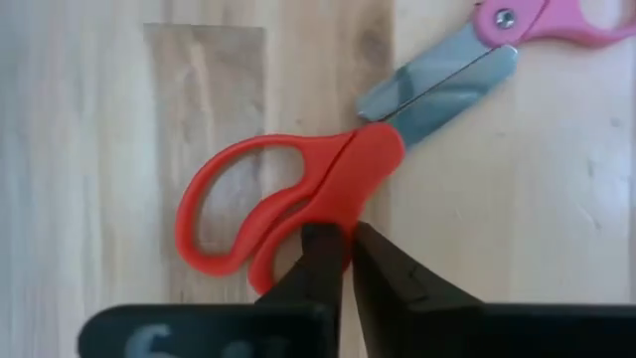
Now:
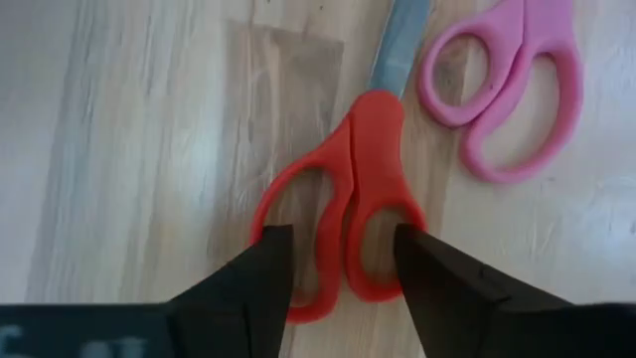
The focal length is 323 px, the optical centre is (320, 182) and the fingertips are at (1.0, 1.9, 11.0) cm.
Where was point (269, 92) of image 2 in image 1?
[198, 89]
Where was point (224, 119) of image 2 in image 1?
[157, 124]
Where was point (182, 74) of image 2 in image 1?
[109, 84]
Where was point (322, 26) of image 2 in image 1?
[240, 15]
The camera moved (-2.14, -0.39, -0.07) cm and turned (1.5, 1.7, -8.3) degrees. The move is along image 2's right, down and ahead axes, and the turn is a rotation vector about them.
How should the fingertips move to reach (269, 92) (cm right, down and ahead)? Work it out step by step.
Match in image 1: (198, 89)
Lens distortion: small
Without the rotation = (198, 89) rotated by (-1.5, -1.7, 8.3) degrees = (202, 80)
Shift in x = 202 - 269 = -67 px
Pixels from centre = 202 - 320 = -118 px
Depth = (focal length * move right - pixels from centre * move ahead) / shift = (323 * (-2.14) - (-118) * (-0.07)) / (-67) = (-691.22 - 8.26) / (-67) = -699.48 / (-67) = 10.4 cm
Right of the camera = (x - centre x) * depth / focal length = (269 - 320) * 10.4 / 323 = -1.6 cm
Down from the camera = (y - centre y) * depth / focal length = (92 - 182) * 10.4 / 323 = -2.9 cm
Offset = (right, down, depth) - fingertips = (-1.6, -2.9, 10.4) - (1.0, 1.9, 11.0) = (-2.6, -4.8, -0.6) cm
Would the fingertips close on that exact spot? no
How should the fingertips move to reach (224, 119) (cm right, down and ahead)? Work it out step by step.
Match in image 1: (157, 124)
Lens distortion: small
Without the rotation = (157, 124) rotated by (-1.5, -1.7, 8.3) degrees = (155, 108)
Shift in x = 155 - 224 = -69 px
Pixels from centre = 155 - 320 = -165 px
Depth = (focal length * move right - pixels from centre * move ahead) / shift = (323 * (-2.14) - (-165) * (-0.07)) / (-69) = (-691.22 - 11.55) / (-69) = -702.77 / (-69) = 10.2 cm
Right of the camera = (x - centre x) * depth / focal length = (224 - 320) * 10.2 / 323 = -3.0 cm
Down from the camera = (y - centre y) * depth / focal length = (119 - 182) * 10.2 / 323 = -2.0 cm
Offset = (right, down, depth) - fingertips = (-3.0, -2.0, 10.2) - (1.0, 1.9, 11.0) = (-4.0, -3.9, -0.8) cm
Would the fingertips close on that exact spot? no
